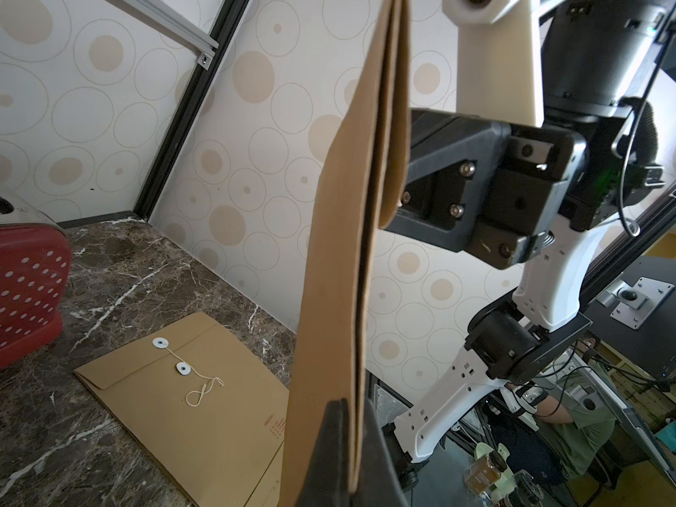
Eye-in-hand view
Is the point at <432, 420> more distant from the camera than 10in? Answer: yes
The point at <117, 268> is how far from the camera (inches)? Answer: around 23.0in
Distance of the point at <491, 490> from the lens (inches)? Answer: around 27.4in
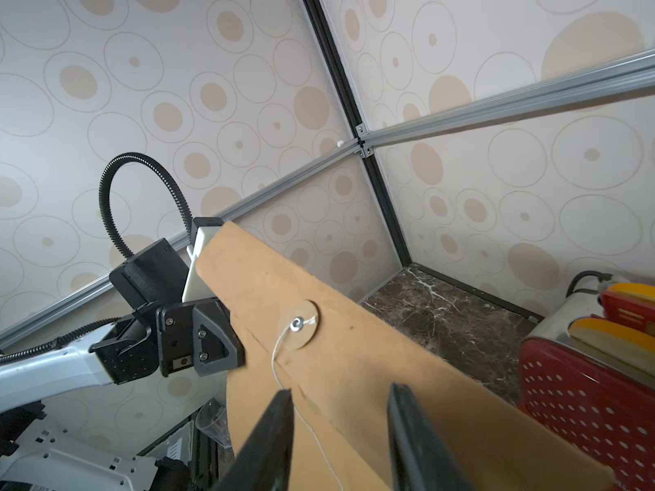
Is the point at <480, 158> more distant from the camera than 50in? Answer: no
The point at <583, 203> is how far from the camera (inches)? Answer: around 16.2in
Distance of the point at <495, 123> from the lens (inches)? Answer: around 18.4in
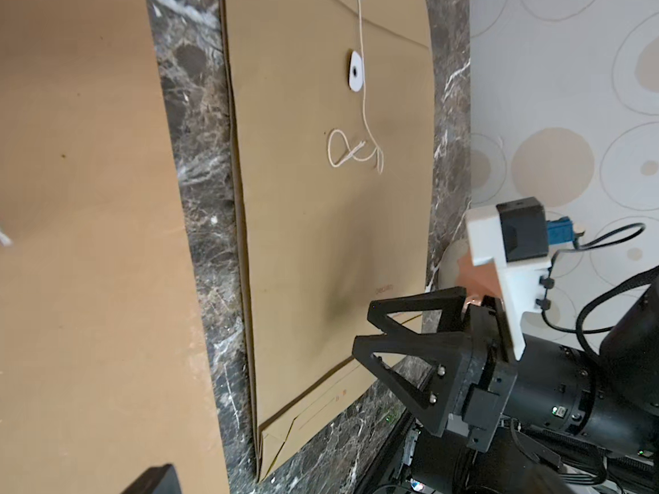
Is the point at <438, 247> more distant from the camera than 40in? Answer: no
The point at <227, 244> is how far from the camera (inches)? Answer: around 8.3in
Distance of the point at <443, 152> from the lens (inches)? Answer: around 17.6in
